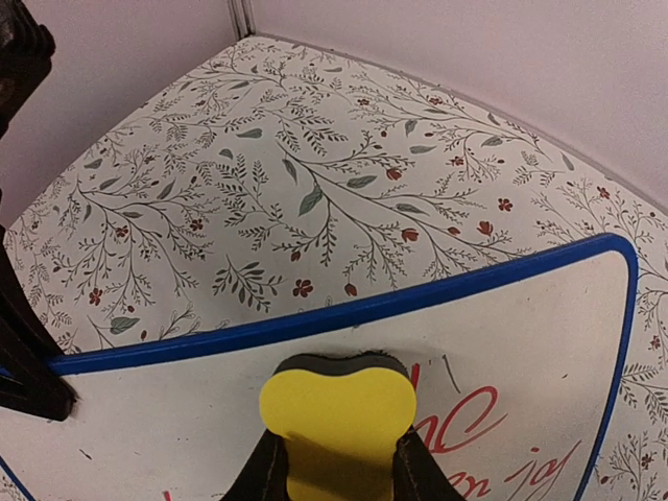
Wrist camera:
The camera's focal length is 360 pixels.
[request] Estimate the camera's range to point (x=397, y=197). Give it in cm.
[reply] 33.4 cm
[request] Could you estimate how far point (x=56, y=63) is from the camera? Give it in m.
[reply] 0.341 m
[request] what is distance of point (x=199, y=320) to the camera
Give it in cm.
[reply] 27.7 cm
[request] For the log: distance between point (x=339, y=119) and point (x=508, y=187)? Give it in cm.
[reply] 20.6 cm
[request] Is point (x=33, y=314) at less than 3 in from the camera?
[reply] nope
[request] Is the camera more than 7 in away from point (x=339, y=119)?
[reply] yep
